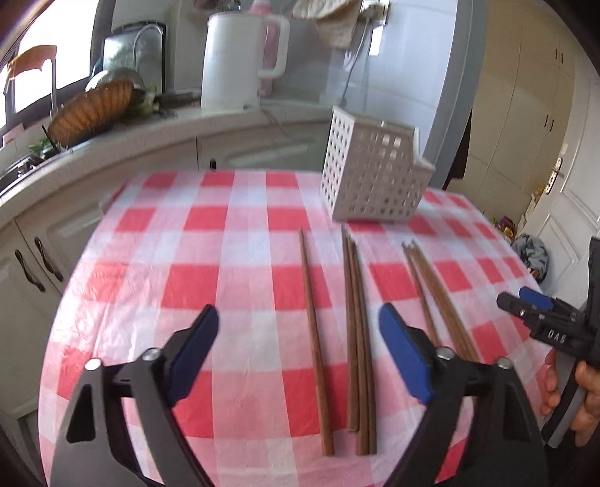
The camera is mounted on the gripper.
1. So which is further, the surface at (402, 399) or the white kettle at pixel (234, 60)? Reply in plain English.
Between the white kettle at pixel (234, 60) and the surface at (402, 399), the one that lies farther from the camera is the white kettle at pixel (234, 60).
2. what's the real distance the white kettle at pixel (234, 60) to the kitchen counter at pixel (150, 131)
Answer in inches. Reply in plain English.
The white kettle at pixel (234, 60) and the kitchen counter at pixel (150, 131) sit about 9.7 inches from each other.
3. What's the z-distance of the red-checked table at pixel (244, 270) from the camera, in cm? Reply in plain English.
The red-checked table at pixel (244, 270) lies at roughly 24.2 centimetres from the camera.
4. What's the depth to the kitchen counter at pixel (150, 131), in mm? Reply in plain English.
The range from the camera to the kitchen counter at pixel (150, 131) is 319 millimetres.
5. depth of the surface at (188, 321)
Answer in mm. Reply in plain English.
The surface at (188, 321) sits 187 millimetres from the camera.
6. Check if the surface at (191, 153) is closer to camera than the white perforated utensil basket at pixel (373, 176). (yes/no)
no
